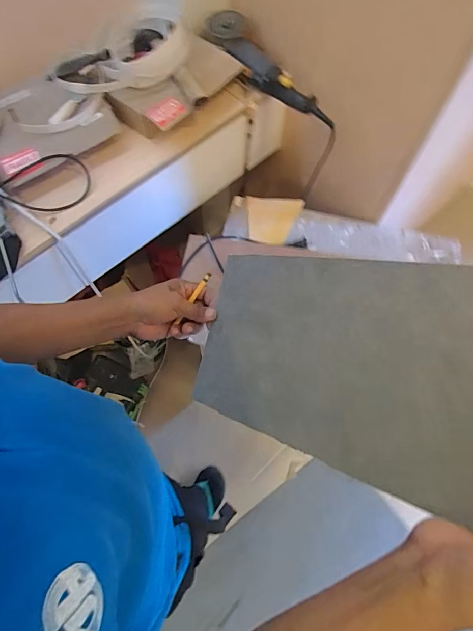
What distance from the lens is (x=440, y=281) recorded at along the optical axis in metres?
0.378

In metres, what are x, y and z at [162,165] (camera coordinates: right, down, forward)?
(-0.165, -0.333, 0.856)

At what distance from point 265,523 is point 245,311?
111.7cm

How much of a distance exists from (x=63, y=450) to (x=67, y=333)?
24.5 cm

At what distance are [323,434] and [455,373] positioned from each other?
0.438ft

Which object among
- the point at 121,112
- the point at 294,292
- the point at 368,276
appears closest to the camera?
the point at 368,276

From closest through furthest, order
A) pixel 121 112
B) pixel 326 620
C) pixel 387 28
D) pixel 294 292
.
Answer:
1. pixel 326 620
2. pixel 294 292
3. pixel 121 112
4. pixel 387 28

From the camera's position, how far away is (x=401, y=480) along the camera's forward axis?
14.41 inches

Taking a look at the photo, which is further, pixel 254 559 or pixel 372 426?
pixel 254 559

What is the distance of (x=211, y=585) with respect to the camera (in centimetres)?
126.3

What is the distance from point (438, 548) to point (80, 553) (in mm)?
250

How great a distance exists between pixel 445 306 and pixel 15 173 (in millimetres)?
802

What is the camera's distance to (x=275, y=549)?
132.3cm

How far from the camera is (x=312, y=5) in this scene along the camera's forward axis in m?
0.876

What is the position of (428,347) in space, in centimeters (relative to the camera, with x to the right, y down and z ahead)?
(17.0, 2.8, 37.4)

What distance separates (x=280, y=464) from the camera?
1.359m

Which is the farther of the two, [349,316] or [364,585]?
[349,316]

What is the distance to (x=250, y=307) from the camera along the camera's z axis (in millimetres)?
520

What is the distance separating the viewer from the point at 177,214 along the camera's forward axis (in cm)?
101.7

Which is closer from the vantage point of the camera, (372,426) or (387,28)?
(372,426)

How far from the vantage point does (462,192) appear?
5.535 feet

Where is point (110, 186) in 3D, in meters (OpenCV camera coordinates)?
(-0.270, -0.278, 0.823)

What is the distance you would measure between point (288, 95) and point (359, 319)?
0.681 meters
